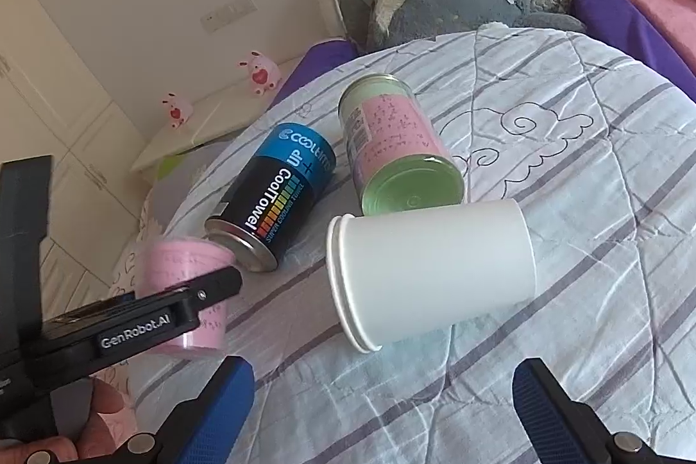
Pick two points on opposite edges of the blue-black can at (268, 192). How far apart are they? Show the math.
Actual span ≈ 6.4 cm
Edge pixels: (239, 172), (307, 219)
Span in the image = √((307 − 239)² + (219 − 172)²) = 83 px
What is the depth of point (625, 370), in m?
0.157
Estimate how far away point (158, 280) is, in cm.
20.4
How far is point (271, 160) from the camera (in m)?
0.287
